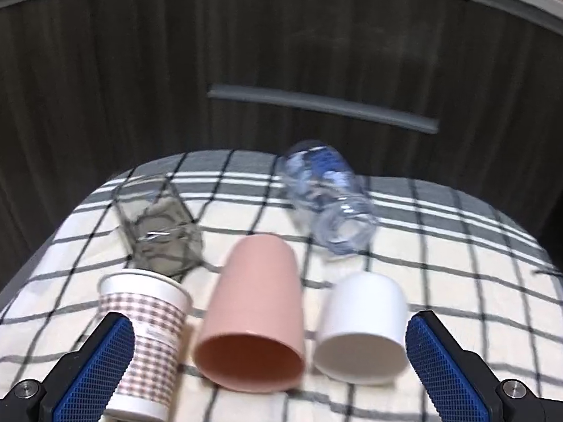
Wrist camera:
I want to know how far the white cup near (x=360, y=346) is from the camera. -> 20.7 cm
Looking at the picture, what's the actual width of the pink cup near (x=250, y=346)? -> 6.1 cm
